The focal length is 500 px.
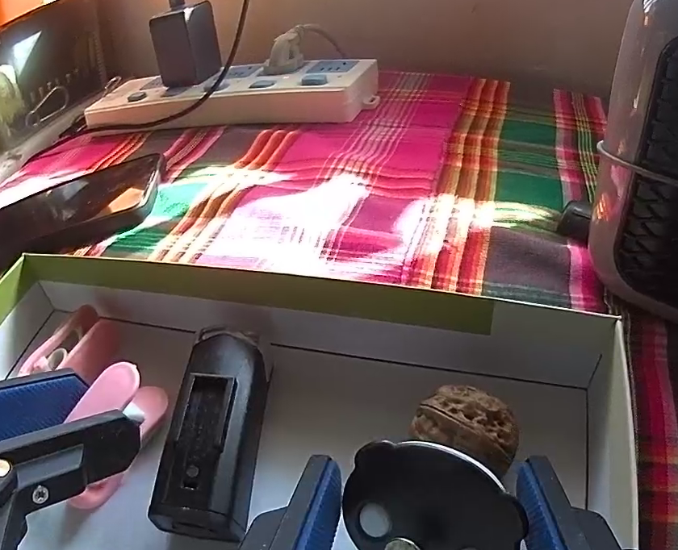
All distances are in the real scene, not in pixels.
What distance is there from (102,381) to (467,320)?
117mm

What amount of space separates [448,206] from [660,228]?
11.2 cm

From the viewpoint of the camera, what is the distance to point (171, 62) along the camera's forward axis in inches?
14.34

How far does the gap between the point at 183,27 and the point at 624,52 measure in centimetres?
31.9

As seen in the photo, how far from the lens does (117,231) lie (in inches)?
10.28

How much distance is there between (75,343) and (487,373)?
0.512 feet

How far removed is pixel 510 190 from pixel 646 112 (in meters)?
0.120

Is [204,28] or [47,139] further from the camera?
[47,139]

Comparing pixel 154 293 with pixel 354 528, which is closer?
pixel 354 528

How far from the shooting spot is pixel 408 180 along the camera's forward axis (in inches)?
10.34

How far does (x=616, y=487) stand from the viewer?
0.318ft

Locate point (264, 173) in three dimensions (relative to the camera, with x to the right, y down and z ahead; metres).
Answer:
(-0.044, -0.059, 0.284)

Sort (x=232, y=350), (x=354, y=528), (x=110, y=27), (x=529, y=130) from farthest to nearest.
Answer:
(x=110, y=27)
(x=529, y=130)
(x=232, y=350)
(x=354, y=528)

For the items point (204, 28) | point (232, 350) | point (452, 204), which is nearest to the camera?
point (232, 350)

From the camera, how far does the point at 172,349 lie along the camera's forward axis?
0.602 feet

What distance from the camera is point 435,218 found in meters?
0.231

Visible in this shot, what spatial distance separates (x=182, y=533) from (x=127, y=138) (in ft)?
1.138

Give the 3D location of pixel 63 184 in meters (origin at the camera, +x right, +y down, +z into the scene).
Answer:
(-0.194, -0.068, 0.307)

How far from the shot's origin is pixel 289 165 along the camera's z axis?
28.9 cm

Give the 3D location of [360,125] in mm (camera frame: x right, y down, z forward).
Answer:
(12, -101, 326)

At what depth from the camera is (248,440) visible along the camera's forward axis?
13.6 centimetres

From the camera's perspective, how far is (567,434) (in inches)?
5.28

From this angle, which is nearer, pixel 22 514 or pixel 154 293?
pixel 22 514
